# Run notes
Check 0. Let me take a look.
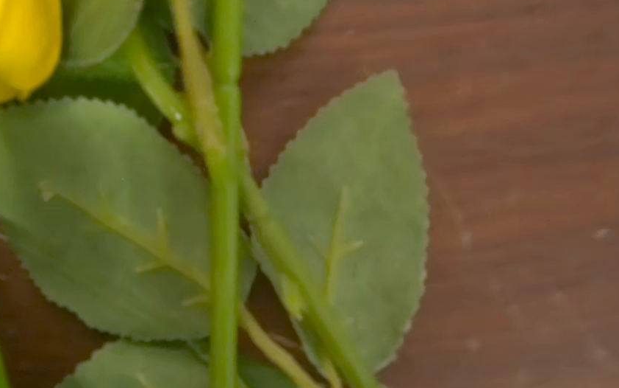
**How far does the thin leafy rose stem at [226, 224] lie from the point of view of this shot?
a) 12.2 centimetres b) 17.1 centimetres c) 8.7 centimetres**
c) 8.7 centimetres

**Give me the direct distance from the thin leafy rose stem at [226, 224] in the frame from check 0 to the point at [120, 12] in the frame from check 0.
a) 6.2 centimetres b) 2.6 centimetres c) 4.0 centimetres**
c) 4.0 centimetres

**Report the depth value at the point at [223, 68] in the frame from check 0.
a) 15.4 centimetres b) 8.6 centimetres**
b) 8.6 centimetres

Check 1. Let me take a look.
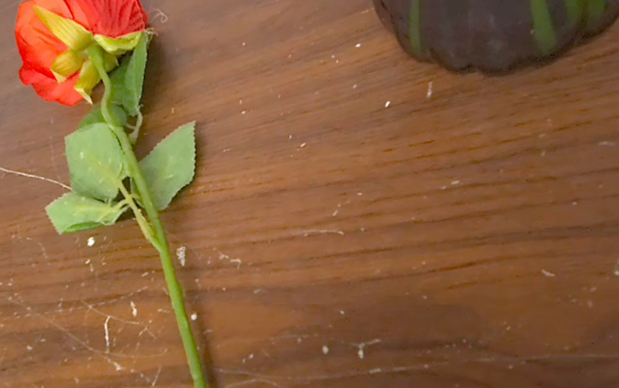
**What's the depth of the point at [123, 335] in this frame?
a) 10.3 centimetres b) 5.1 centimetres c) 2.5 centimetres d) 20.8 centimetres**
d) 20.8 centimetres

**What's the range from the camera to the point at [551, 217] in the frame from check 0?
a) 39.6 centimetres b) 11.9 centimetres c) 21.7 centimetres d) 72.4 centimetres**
b) 11.9 centimetres

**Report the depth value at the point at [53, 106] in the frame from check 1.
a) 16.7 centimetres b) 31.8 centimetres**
b) 31.8 centimetres

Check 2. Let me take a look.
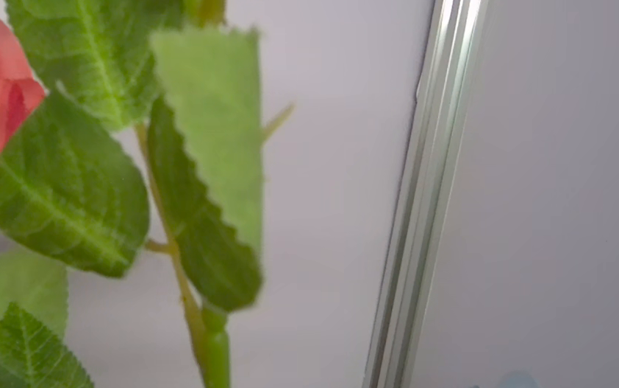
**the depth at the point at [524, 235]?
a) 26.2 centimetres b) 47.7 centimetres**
b) 47.7 centimetres

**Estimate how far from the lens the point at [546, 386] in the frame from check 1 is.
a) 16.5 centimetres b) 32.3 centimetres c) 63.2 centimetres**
a) 16.5 centimetres

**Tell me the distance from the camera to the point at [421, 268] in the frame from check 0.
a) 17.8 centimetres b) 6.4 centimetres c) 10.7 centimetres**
c) 10.7 centimetres

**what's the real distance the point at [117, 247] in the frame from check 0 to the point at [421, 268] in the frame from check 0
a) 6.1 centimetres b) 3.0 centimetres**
a) 6.1 centimetres

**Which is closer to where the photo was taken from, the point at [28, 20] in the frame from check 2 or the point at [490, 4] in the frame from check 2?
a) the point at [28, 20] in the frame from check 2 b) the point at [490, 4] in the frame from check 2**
a) the point at [28, 20] in the frame from check 2

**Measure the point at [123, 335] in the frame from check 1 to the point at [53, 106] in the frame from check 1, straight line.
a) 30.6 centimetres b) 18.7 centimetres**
b) 18.7 centimetres

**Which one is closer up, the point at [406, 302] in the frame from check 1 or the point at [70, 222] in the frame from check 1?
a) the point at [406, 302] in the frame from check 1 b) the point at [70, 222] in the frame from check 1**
a) the point at [406, 302] in the frame from check 1

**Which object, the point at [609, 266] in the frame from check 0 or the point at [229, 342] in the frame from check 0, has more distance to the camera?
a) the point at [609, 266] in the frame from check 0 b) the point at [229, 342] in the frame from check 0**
a) the point at [609, 266] in the frame from check 0

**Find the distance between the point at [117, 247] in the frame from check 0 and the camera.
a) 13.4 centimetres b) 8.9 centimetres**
b) 8.9 centimetres

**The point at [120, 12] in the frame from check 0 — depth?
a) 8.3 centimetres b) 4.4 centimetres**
a) 8.3 centimetres

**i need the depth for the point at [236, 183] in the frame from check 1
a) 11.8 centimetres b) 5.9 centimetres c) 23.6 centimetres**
c) 23.6 centimetres

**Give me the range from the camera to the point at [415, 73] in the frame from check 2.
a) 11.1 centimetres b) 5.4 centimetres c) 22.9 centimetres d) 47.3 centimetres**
d) 47.3 centimetres

